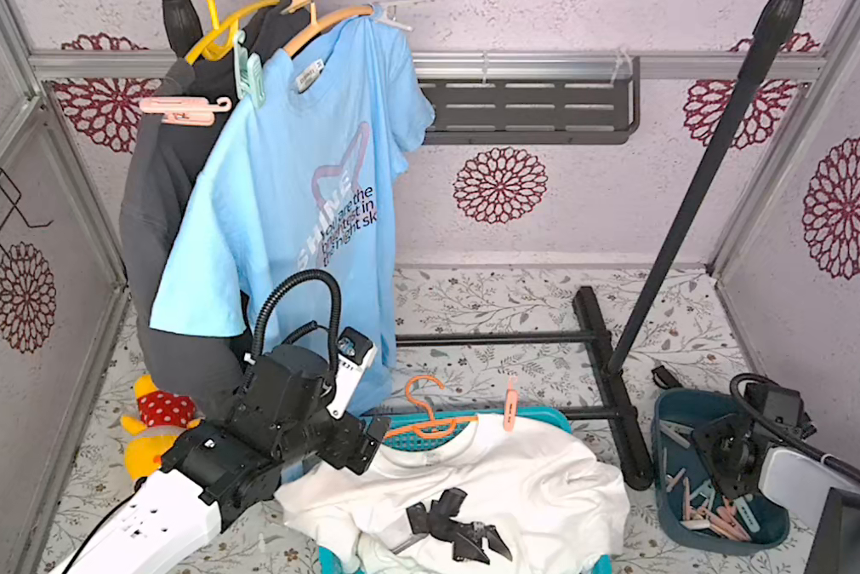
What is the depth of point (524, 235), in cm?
124.0
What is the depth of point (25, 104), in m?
0.946
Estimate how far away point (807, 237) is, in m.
1.044
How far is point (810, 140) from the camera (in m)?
1.025
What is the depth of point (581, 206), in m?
1.205
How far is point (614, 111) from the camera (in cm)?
94.9
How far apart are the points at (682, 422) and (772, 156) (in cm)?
48.3
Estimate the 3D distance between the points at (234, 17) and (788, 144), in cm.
91.1
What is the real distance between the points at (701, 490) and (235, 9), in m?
0.876
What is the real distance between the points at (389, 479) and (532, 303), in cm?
50.7
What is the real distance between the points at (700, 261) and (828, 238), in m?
0.292
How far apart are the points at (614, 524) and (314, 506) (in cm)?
38.6
